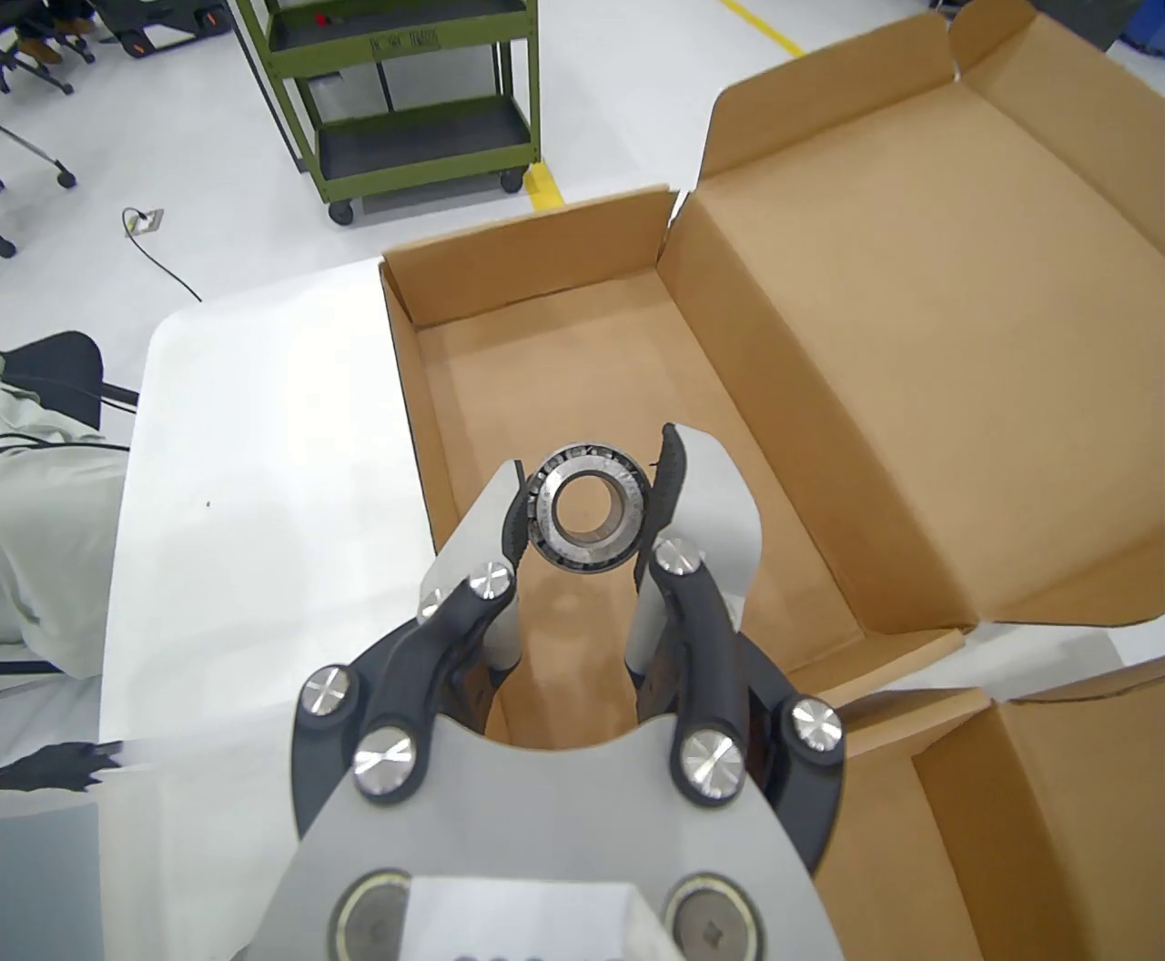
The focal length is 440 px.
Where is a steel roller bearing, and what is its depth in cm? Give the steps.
Location: (592, 551)
Edge pixels: (572, 571), (596, 444)
Size in pixels = √((596 - 572)² + (571 - 444)²) = 129 px
Physical size ≈ 3.6 cm
Depth = focal length · physical size / size in pixels = 440 · 3.6 / 129 = 12.3 cm
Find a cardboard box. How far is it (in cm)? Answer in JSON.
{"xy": [904, 295], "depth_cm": 22.6}
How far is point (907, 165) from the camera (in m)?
0.25
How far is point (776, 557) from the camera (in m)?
0.25
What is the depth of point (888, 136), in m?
0.26
